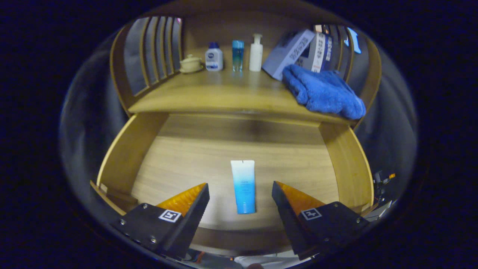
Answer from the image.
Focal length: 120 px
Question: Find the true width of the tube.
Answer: Approximately 40 millimeters.

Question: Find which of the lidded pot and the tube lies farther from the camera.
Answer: The lidded pot lies farther out.

